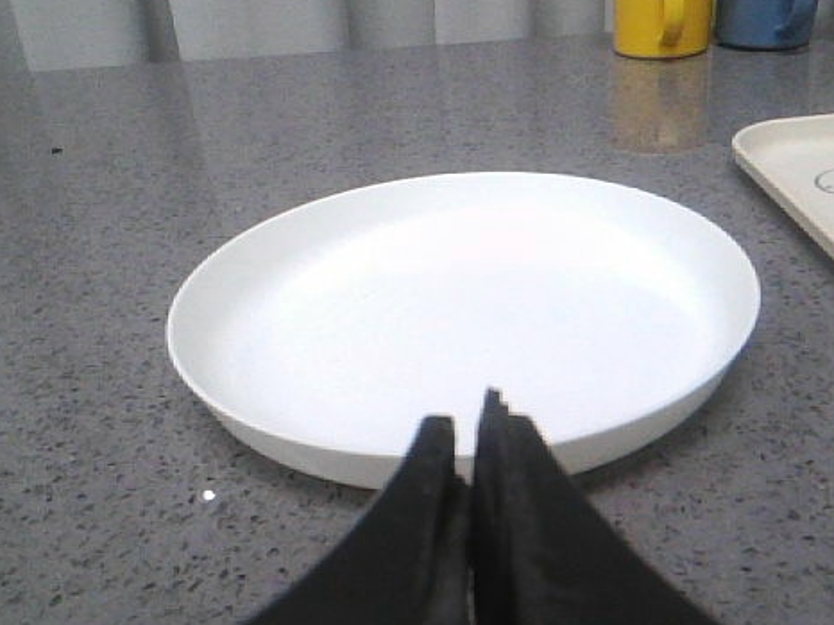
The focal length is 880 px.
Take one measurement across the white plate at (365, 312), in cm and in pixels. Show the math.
Real size: about 17.1 cm
Edges: (168, 348), (757, 305)
Size in the image = sqrt((757 - 168)^2 + (348 - 305)^2) = 591 px
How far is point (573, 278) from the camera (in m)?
0.323
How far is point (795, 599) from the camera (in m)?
0.186
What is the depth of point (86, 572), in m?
0.206
